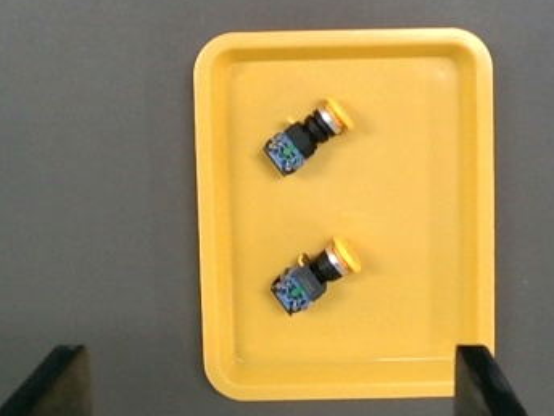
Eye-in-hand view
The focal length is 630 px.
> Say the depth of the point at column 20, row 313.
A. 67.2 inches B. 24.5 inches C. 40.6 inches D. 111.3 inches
B.
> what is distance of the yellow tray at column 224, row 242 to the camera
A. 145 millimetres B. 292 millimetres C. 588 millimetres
C.
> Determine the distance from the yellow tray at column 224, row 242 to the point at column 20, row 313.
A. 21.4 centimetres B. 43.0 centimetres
A.
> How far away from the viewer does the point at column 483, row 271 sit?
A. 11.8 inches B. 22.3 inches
B.
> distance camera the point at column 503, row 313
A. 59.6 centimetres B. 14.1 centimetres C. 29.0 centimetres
A.
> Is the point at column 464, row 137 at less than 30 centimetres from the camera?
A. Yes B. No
B.
